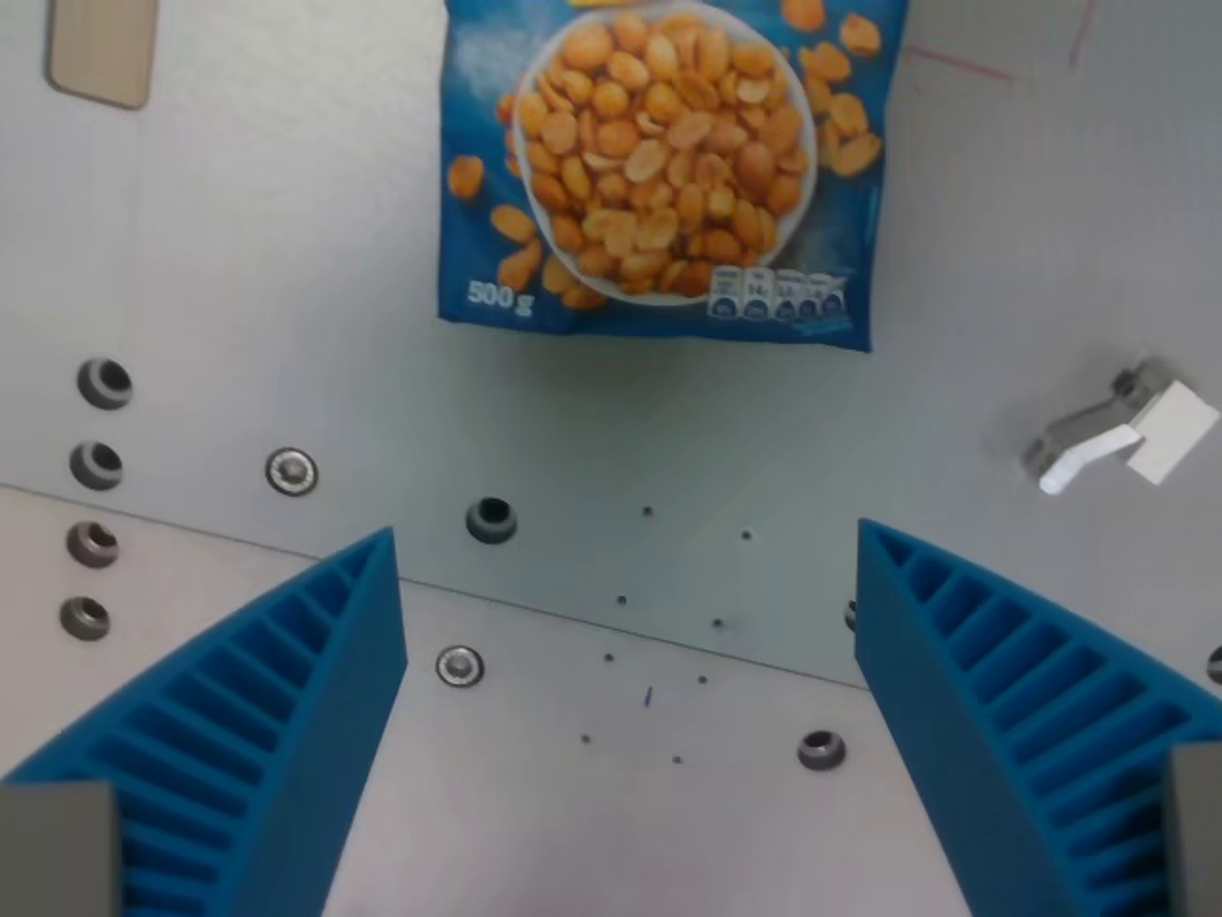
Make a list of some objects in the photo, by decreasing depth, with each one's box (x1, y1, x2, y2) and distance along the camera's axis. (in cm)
white metal bracket: [1027, 361, 1218, 495]; 36.7 cm
beige rectangular object: [50, 0, 158, 109]; 35.0 cm
blue peanut bag: [439, 0, 907, 352]; 33.5 cm

